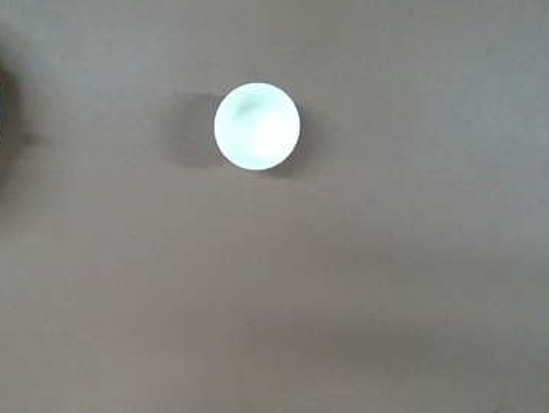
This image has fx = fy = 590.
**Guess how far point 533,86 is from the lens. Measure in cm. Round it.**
64 centimeters

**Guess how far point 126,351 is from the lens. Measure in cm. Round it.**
63 centimeters

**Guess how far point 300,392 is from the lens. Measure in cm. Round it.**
65 centimeters

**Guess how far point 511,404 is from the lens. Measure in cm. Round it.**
67 centimeters

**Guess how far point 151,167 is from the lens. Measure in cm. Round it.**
61 centimeters

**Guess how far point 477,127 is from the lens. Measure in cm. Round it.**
64 centimeters

